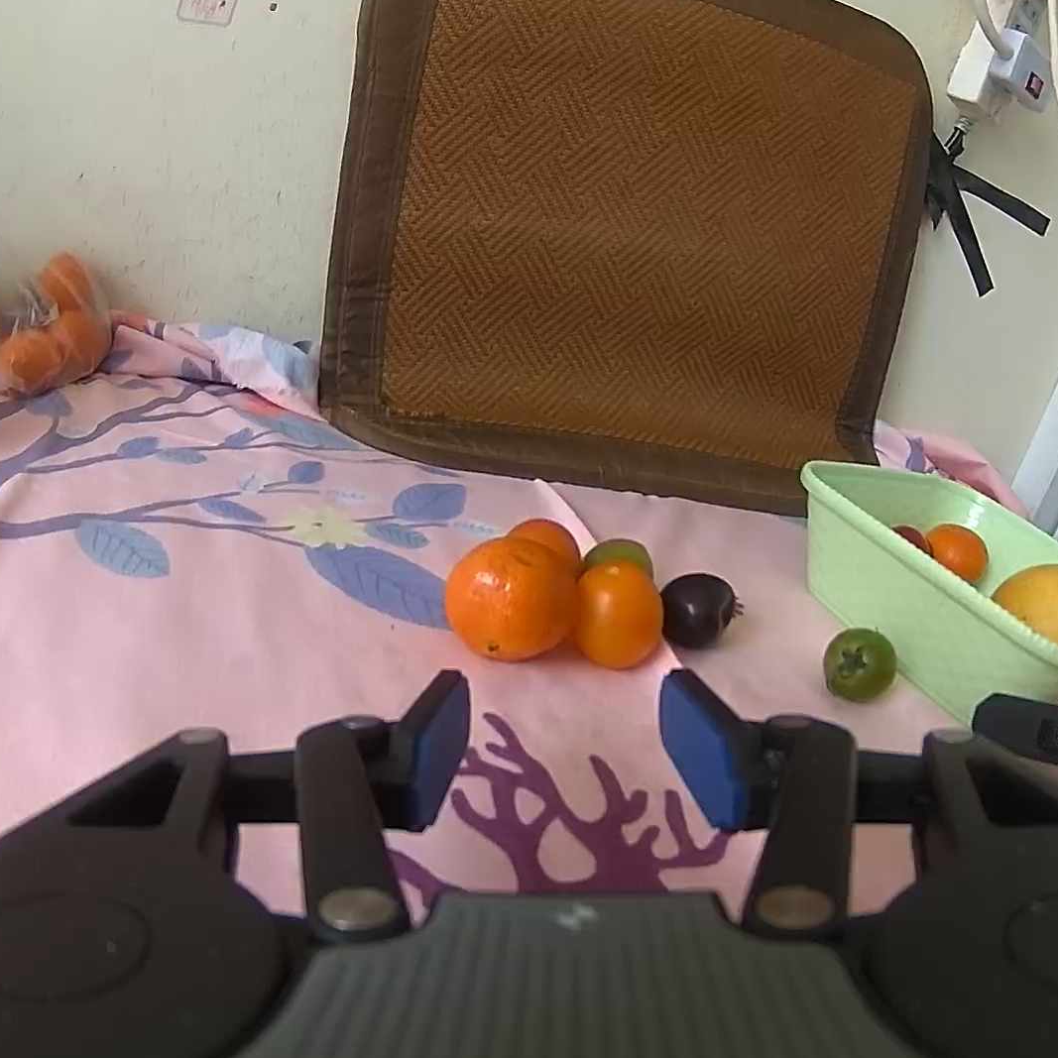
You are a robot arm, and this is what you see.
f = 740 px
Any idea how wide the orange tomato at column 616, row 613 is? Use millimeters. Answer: 29 mm
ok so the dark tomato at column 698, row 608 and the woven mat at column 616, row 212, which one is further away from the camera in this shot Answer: the woven mat
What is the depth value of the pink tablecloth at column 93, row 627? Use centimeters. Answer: 18.0 cm
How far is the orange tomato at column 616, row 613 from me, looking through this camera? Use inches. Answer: 9.1 in
